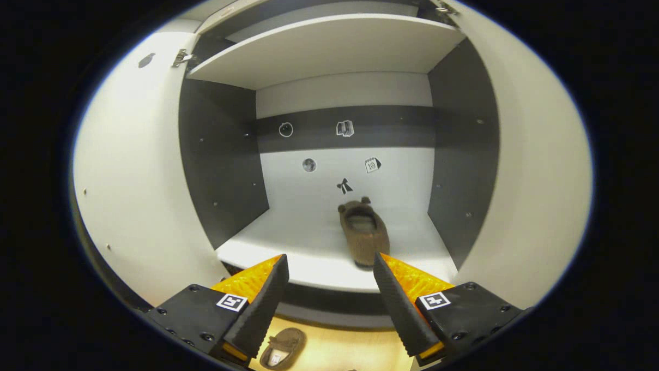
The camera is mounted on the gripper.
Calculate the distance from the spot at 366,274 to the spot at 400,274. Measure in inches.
About 7.3 in, straight-line.
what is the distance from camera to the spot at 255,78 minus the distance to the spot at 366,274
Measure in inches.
By about 3.3 in.
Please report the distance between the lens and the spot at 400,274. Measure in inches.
It's about 4.0 in away.
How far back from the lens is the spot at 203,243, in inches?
10.9 in, roughly.
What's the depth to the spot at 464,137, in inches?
Maybe 8.6 in.
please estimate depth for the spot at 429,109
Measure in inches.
Close to 14.0 in.
